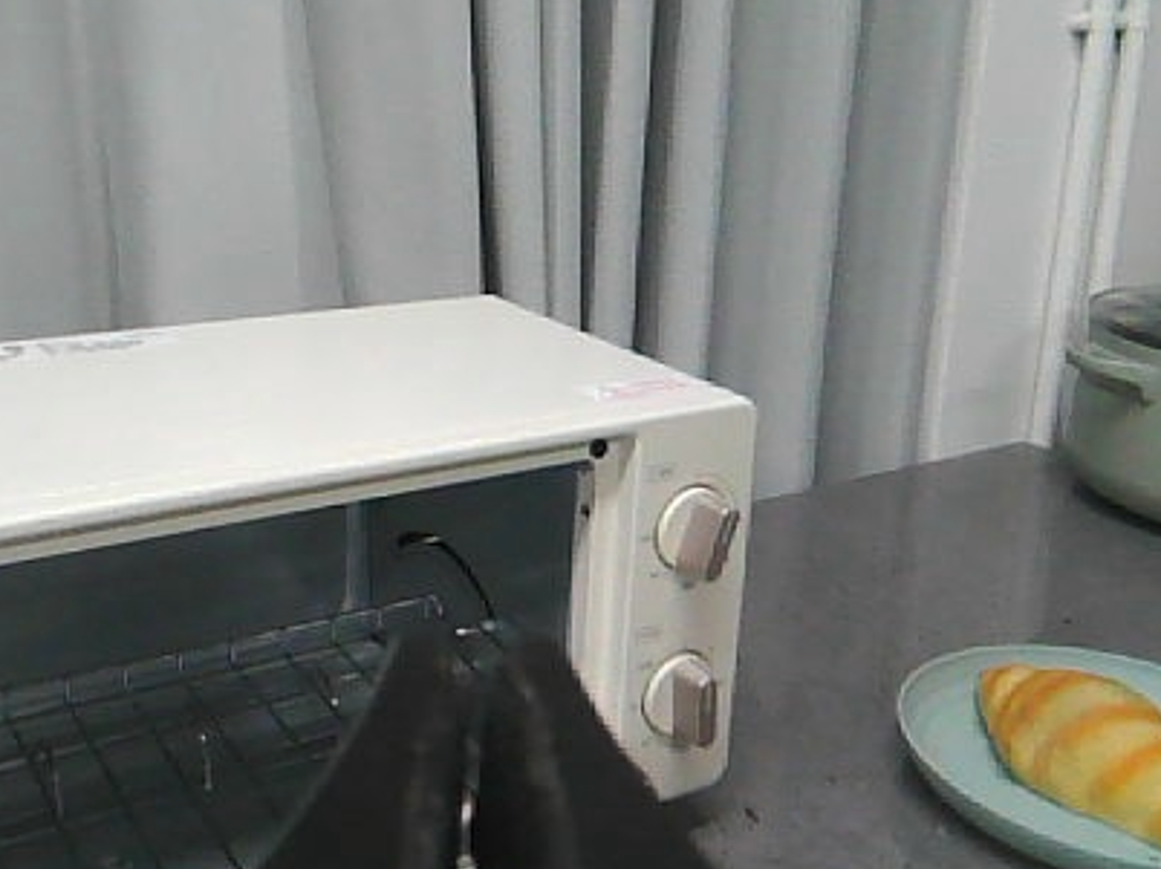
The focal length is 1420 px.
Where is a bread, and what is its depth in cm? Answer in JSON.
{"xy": [1078, 737], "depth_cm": 65.6}
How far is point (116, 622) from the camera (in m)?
0.643
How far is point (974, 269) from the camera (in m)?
1.111
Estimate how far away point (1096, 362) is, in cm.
102.5
